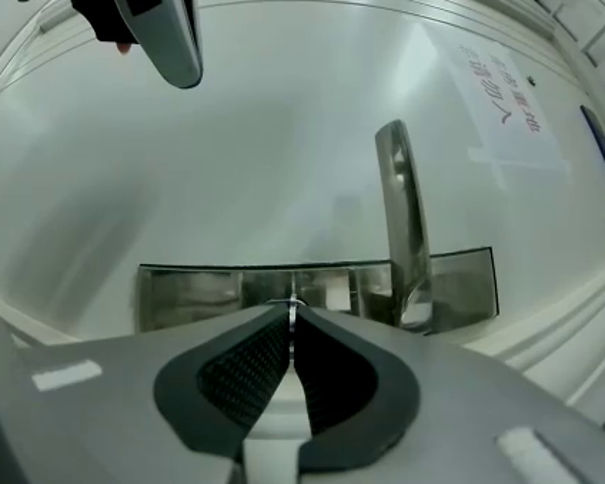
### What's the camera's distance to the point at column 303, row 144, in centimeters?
18.9 centimeters

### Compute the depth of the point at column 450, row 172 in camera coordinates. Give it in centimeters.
19.2 centimeters

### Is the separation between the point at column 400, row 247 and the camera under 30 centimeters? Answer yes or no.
yes

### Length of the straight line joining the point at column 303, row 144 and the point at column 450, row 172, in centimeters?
15.8 centimeters

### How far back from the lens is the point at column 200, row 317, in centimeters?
15.8 centimeters

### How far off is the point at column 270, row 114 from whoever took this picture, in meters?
0.193 meters

